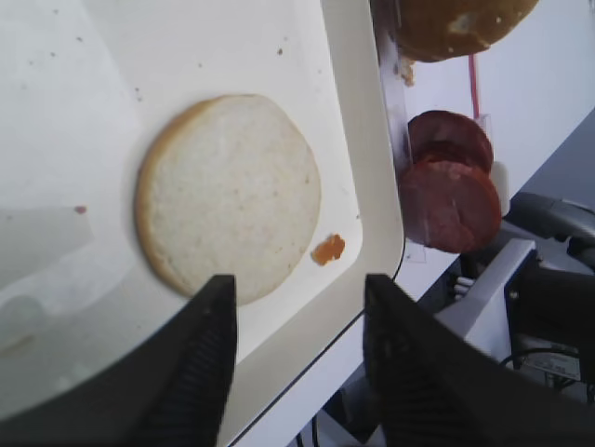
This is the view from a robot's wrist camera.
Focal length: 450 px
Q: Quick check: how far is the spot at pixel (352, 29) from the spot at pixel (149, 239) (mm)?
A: ~149 mm
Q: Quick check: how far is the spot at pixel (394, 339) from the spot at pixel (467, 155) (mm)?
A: ~212 mm
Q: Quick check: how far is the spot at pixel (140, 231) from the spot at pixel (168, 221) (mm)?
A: ~11 mm
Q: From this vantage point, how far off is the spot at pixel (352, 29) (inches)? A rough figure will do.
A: Estimated at 9 in.
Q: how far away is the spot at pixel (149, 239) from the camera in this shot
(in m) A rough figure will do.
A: It's about 0.17 m away.
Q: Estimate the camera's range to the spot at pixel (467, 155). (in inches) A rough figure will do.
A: Close to 11 in.
